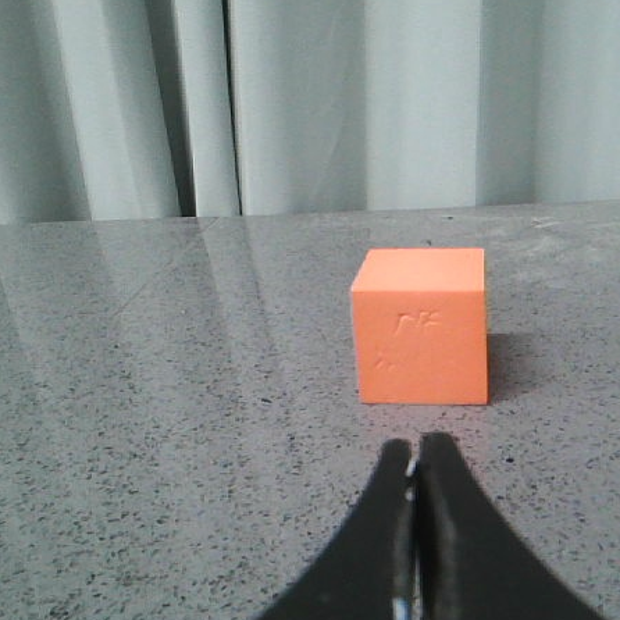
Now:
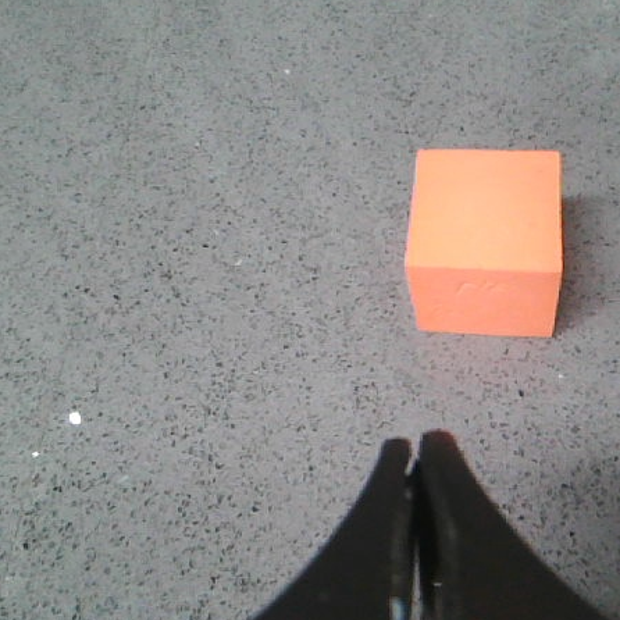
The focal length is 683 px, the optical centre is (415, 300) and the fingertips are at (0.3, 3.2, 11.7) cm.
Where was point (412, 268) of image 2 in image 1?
[355, 296]
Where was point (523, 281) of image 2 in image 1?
[454, 307]
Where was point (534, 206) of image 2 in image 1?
[462, 267]
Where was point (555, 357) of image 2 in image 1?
[490, 417]
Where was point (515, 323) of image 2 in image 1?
[450, 379]
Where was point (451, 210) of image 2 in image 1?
[393, 268]
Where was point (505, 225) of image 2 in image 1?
[438, 273]
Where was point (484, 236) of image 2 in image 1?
[420, 277]
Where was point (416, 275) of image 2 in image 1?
[359, 305]
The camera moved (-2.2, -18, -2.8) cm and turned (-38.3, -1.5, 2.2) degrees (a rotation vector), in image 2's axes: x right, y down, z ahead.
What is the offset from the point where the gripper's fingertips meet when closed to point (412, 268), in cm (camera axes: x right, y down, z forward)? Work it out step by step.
Same point in image 1: (355, 296)
Lens distortion: small
Corrected for the turn = (355, 296) rotated by (38.3, 1.5, -2.2) degrees = (349, -242)
Disparity in y = -242 − 268 = -510 px
Pixels from centre = -242 − 300 = -542 px
Depth = (focal length × move down − pixels from centre × move ahead) ÷ disparity = (683 × (-18) − (-542) × (-2.8)) ÷ (-510) = (-12294 − 1517.6) ÷ (-510) = -13811.6 ÷ (-510) = 27.1 cm
Right of the camera = (x − centre x) × depth ÷ focal length = (412 − 415) × 27.1 ÷ 683 = -0.1 cm
Down from the camera = (y − centre y) × depth ÷ focal length = (268 − 300) × 27.1 ÷ 683 = -1.3 cm
Offset = (right, down, depth) − fingertips = (-0.1, -1.3, 27.1) − (0.3, 3.2, 11.7) = (-0.4, -4.5, 15.4) cm
Would the fingertips close on that exact spot? no
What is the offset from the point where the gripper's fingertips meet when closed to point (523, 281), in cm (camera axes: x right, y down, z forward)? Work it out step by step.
Same point in image 1: (454, 307)
Lens distortion: small
Corrected for the turn = (454, 307) rotated by (38.3, 1.5, -2.2) degrees = (475, -231)
Disparity in y = -231 − 281 = -512 px
Pixels from centre = -231 − 300 = -531 px
Depth = (focal length × move down − pixels from centre × move ahead) ÷ disparity = (683 × (-18) − (-531) × (-2.8)) ÷ (-512) = (-12294 − 1486.8) ÷ (-512) = -13780.8 ÷ (-512) = 26.9 cm
Right of the camera = (x − centre x) × depth ÷ focal length = (523 − 415) × 26.9 ÷ 683 = 4.3 cm
Down from the camera = (y − centre y) × depth ÷ focal length = (281 − 300) × 26.9 ÷ 683 = -0.7 cm
Offset = (right, down, depth) − fingertips = (4.3, -0.7, 26.9) − (0.3, 3.2, 11.7) = (4.0, -3.9, 15.2) cm
Would the fingertips close on that exact spot? no
